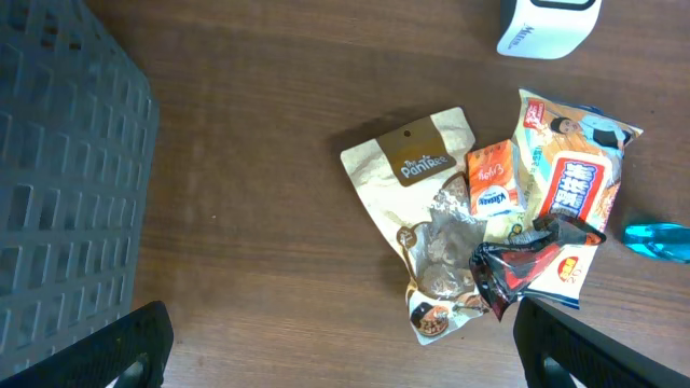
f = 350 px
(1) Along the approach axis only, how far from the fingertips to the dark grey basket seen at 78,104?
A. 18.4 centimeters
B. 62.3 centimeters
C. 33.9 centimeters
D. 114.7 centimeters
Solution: A
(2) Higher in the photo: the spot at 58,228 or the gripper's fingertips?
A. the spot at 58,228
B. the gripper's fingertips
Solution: A
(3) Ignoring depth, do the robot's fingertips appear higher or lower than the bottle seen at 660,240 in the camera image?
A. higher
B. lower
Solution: B
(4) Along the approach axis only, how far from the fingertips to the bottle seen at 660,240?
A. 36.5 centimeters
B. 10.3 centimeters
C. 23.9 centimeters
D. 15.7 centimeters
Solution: C
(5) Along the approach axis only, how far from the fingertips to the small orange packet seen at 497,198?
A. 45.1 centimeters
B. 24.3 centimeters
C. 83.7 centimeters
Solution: B
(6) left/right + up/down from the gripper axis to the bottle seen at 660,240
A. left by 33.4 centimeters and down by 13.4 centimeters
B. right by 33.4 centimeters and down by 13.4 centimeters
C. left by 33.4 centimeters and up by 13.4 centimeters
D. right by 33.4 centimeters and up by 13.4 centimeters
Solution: B
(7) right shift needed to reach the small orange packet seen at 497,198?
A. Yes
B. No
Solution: A
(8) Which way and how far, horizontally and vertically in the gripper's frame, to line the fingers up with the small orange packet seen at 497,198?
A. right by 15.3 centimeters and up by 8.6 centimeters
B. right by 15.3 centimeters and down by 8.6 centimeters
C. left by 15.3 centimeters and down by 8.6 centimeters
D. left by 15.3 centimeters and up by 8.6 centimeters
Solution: B
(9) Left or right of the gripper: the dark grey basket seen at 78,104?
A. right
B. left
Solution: B
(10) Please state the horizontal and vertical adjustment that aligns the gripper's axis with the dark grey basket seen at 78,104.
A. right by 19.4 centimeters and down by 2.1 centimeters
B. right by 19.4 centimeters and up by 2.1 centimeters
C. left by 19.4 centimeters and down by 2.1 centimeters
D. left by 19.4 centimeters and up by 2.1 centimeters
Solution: D
